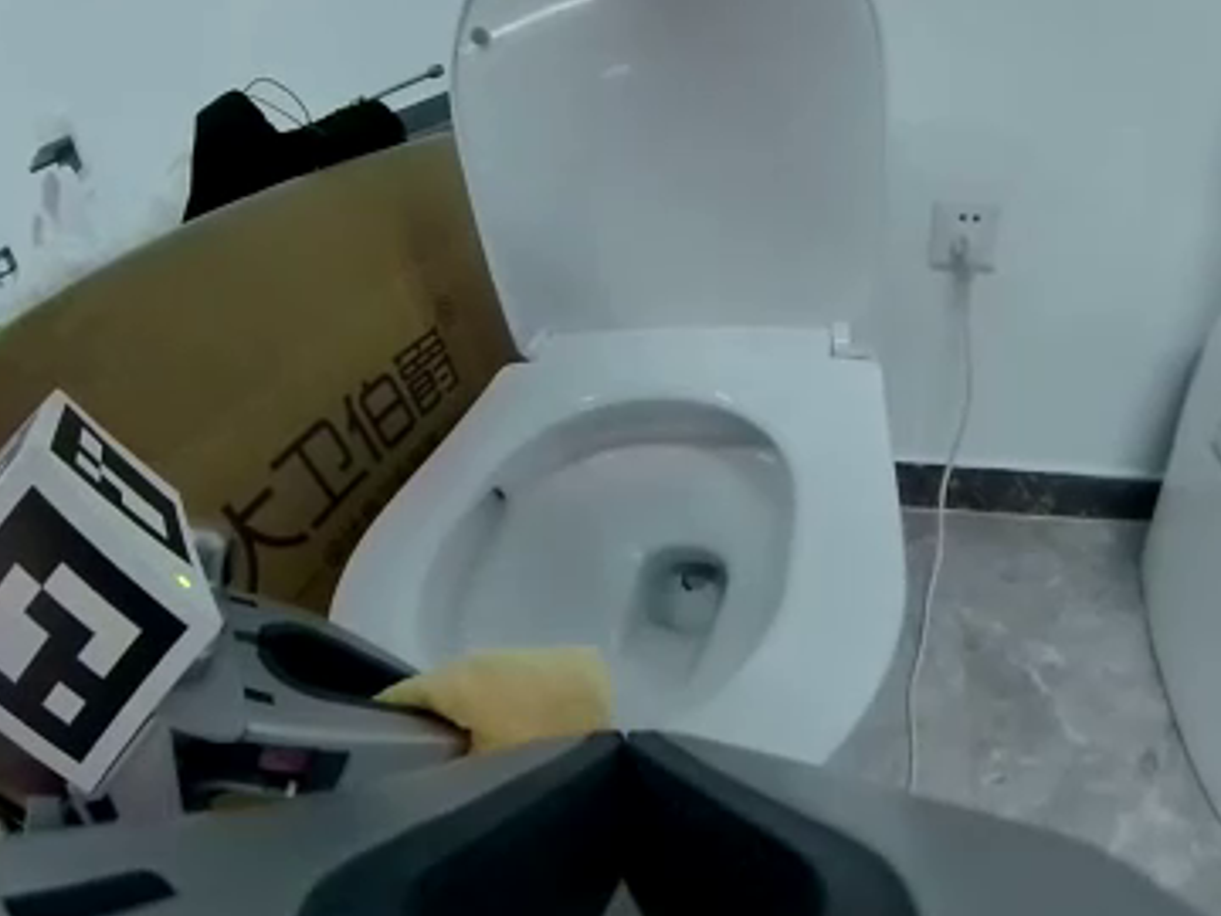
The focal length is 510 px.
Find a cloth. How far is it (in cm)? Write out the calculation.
Position in the image: (507, 697)
Endpoints: (424, 712), (608, 681)
Apparent size = √((608 - 424)² + (712 - 681)²) = 187 px
Physical size ≈ 7.8 cm
Distance = focal length · physical size / apparent size = 510 · 7.8 / 187 = 21.3 cm
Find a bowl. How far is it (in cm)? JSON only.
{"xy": [632, 510], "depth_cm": 53.4}
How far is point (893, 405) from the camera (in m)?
0.703
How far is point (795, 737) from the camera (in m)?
0.201
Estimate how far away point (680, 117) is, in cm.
34.7
